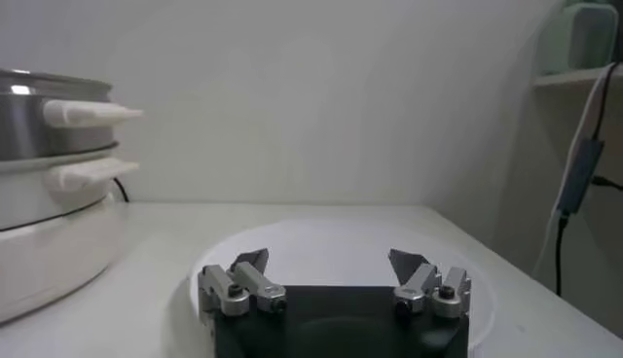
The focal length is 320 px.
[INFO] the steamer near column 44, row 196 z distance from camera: 0.29 m
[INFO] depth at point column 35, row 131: 0.27 m
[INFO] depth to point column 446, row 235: 0.56 m
